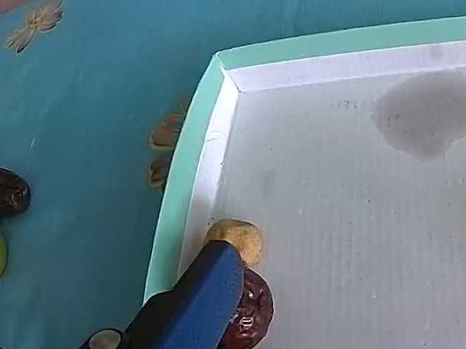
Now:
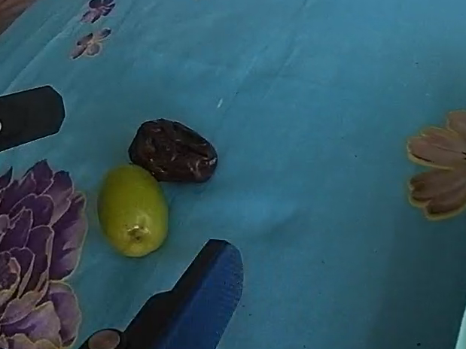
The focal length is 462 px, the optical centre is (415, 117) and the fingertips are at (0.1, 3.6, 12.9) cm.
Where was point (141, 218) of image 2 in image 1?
out of view
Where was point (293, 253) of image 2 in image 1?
[75, 246]
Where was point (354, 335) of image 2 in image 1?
[114, 302]
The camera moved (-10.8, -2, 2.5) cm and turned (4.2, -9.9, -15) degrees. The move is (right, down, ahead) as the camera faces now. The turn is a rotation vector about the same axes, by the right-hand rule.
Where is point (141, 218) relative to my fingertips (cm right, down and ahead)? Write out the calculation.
In image 1: out of view, so can't triangulate
Estimated depth ≈ 18.7 cm
Right of the camera ≈ -13.0 cm
Down from the camera ≈ 4.7 cm
From the fingertips = (right, down, depth) - fingertips = (-13.0, 4.7, 18.7) - (0.1, 3.6, 12.9) = (-13.1, 1.1, 5.8) cm
Between the fingers? no
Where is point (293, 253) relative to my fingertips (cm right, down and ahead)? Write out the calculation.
In image 1: (75, 246)
Lens distortion: too large to triangulate
Estimated depth ≈ 19.7 cm
Right of the camera ≈ -5.5 cm
Down from the camera ≈ 6.1 cm
From the fingertips = (right, down, depth) - fingertips = (-5.5, 6.1, 19.7) - (0.1, 3.6, 12.9) = (-5.6, 2.5, 6.8) cm
Between the fingers? no
